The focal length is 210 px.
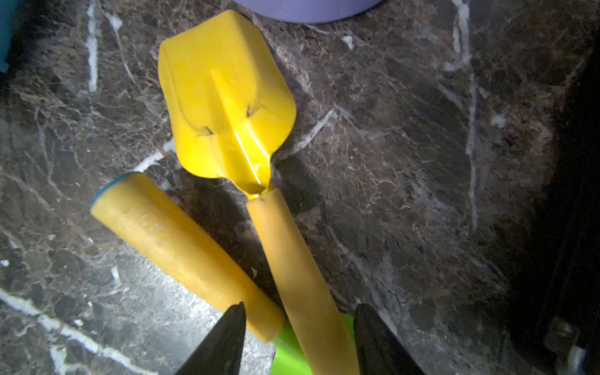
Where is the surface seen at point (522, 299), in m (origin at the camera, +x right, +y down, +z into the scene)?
(0.131, 0.058, 0.122)

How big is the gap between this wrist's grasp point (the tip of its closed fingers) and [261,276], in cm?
3.7

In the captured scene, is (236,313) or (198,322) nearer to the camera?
(236,313)

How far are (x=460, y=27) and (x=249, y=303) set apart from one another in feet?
0.633

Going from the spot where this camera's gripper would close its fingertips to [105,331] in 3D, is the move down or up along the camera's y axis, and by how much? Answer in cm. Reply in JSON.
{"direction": "down", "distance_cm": 2.5}

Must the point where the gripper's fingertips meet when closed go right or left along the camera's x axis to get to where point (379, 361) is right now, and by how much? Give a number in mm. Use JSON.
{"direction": "right", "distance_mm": 25}

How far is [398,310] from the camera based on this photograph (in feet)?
0.407

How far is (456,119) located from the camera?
0.417 ft

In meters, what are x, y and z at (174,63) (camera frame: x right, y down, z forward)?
(-0.065, -0.064, 0.112)

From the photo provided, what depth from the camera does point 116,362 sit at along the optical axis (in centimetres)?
12.3

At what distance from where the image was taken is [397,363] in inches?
2.38

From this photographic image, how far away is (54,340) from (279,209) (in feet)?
0.508

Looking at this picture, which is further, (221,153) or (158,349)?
(158,349)

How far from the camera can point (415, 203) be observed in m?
0.126

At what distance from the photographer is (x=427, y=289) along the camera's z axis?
0.124 m

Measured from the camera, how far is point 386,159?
0.126 meters

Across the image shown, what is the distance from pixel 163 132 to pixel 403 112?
14.6cm

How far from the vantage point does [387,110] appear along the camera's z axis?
127 millimetres

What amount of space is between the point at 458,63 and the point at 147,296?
0.748 feet

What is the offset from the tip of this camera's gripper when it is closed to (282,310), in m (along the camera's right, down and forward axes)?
(-0.009, 0.010, 0.022)

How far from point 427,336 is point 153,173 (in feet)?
0.611

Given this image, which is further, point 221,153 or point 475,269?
point 475,269

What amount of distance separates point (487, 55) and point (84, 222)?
10.24 inches

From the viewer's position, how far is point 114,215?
3.46 inches

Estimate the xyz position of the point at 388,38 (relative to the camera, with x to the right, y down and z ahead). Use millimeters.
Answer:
(56, -88, 128)
